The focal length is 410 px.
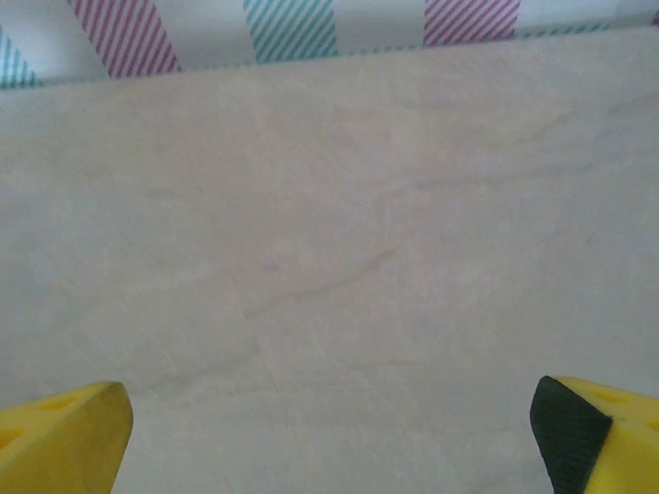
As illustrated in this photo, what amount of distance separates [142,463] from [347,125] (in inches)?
10.44

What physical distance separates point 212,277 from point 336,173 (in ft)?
0.375

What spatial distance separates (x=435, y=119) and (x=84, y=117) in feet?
1.083

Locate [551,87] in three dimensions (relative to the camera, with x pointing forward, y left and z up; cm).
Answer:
(32.1, -18.2, 12.9)

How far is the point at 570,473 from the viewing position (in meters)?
0.081

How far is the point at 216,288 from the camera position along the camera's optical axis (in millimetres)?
244

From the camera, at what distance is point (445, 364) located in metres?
0.197

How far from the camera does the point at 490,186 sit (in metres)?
0.265

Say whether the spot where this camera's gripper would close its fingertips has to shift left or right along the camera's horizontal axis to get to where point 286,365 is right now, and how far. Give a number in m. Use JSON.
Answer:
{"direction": "left", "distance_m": 0.021}

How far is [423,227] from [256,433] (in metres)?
0.150

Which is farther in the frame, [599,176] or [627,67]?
[627,67]

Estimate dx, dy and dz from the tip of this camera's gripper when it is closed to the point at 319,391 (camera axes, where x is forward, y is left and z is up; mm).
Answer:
(105, 4, -35)

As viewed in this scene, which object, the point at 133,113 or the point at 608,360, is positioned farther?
the point at 133,113

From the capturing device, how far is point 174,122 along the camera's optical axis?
1.193 feet

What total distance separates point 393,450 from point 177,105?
13.71 inches

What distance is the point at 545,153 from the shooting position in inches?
10.91

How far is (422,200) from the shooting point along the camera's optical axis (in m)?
0.266

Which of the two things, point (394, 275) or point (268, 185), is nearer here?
point (394, 275)

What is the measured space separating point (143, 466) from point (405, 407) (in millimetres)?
125

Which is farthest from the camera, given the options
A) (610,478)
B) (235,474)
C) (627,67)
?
(627,67)

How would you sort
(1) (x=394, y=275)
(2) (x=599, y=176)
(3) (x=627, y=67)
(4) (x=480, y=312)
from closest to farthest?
(4) (x=480, y=312)
(1) (x=394, y=275)
(2) (x=599, y=176)
(3) (x=627, y=67)

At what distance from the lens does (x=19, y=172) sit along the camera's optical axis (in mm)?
349

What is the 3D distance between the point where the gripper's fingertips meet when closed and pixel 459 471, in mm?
111

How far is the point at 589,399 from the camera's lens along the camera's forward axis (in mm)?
76

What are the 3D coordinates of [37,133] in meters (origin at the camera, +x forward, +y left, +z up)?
(0.385, 0.276, 0.111)

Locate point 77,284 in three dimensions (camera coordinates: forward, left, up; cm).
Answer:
(26.1, 16.0, -2.3)

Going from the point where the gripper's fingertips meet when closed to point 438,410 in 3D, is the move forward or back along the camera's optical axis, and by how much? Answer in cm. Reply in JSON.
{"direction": "forward", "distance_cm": 9.2}
